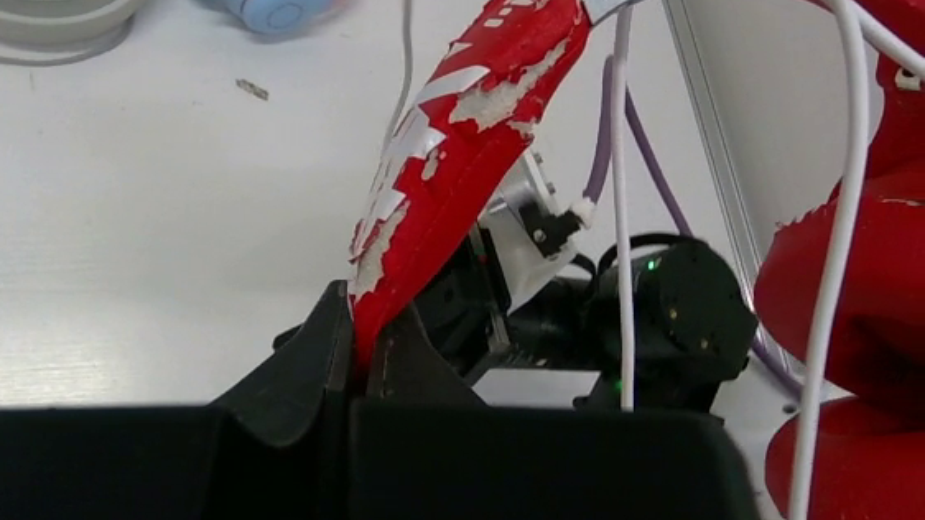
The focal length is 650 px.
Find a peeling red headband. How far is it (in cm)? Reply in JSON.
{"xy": [448, 163], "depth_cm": 10.4}
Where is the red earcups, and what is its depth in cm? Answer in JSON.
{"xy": [861, 321], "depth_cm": 14.9}
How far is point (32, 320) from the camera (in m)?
0.456
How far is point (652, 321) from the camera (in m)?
0.307
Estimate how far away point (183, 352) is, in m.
0.490
